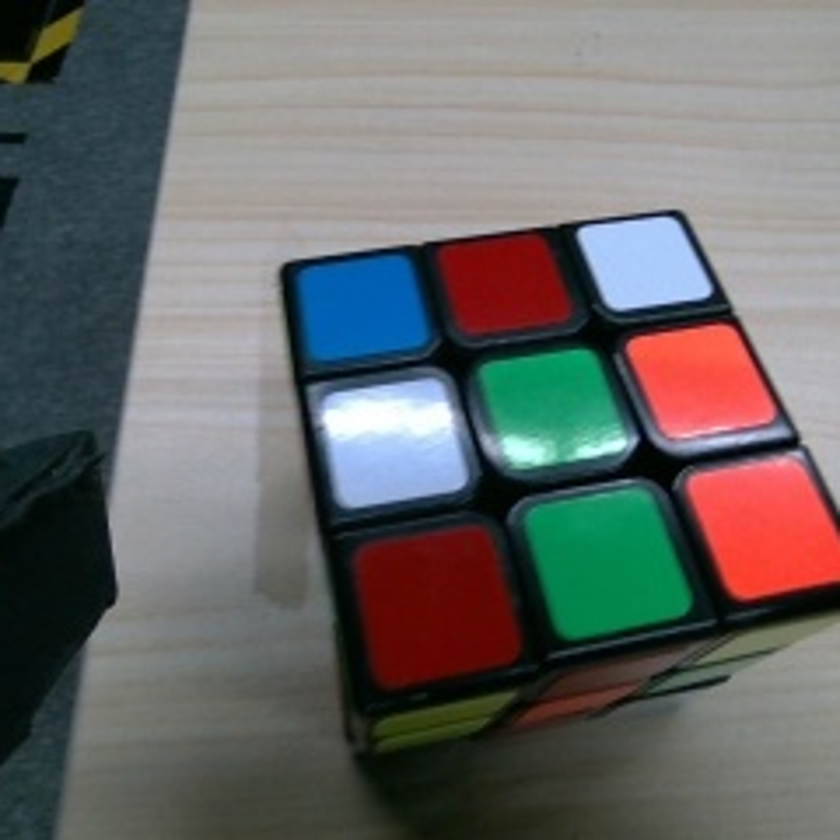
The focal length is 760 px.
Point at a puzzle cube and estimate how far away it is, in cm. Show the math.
Position in the image: (586, 540)
Opposite edges: (317, 510), (795, 438)
Apparent size = √((795 − 317)² + (510 − 438)²) = 483 px
Actual size ≈ 5.4 cm
Depth = focal length × actual size ÷ apparent size = 760 × 5.4 ÷ 483 = 8.5 cm
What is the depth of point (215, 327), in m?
0.16
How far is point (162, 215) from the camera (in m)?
0.18
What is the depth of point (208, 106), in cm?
19.6
